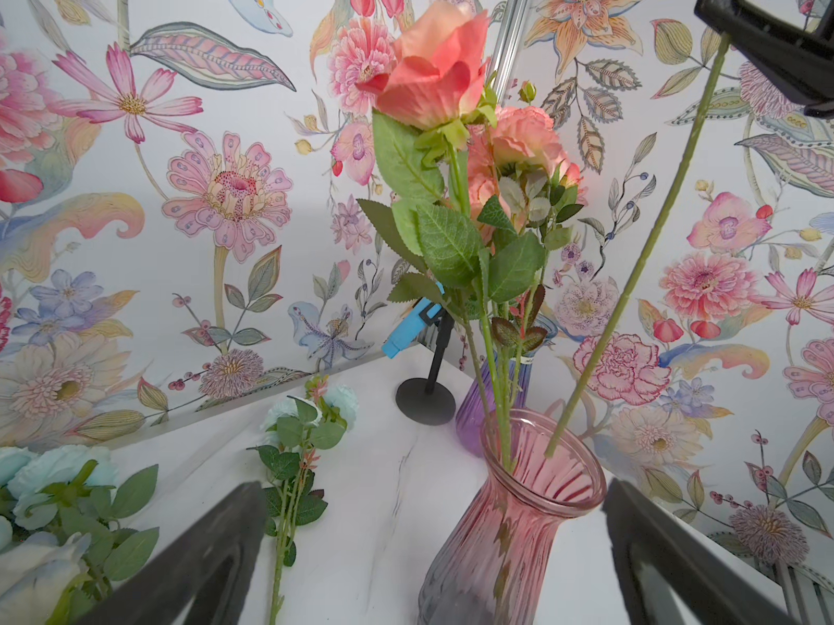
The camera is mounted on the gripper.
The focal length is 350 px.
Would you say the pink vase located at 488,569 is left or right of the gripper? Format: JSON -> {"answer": "right"}
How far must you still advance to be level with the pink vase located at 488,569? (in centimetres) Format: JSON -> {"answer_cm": 9.7}
